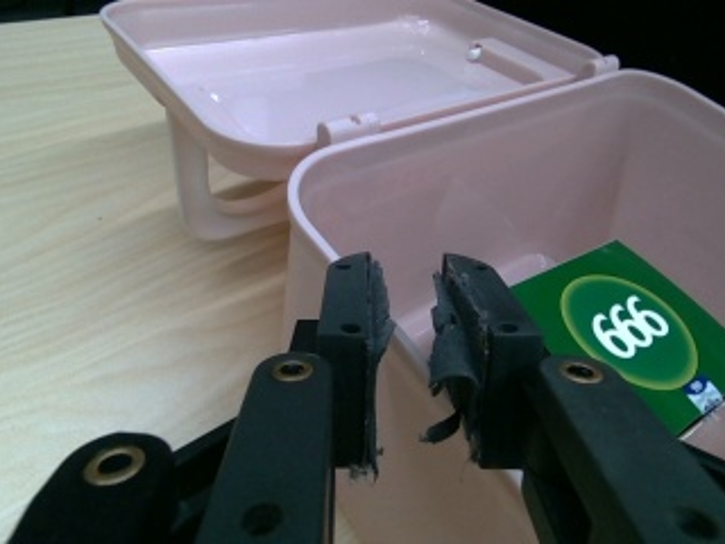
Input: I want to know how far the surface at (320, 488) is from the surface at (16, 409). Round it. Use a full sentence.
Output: The estimated distance from the surface at (16, 409) to the surface at (320, 488) is 21 cm.
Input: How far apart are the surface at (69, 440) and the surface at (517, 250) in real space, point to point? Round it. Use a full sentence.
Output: The actual distance between the surface at (69, 440) and the surface at (517, 250) is close to 24 cm.
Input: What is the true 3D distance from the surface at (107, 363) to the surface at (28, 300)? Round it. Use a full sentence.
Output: The surface at (28, 300) lies at a distance from the surface at (107, 363) of about 6 cm.
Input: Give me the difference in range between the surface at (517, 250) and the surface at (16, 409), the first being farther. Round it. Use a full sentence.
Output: From the viewpoint, the surface at (517, 250) is farther than the surface at (16, 409) by approximately 7 cm.
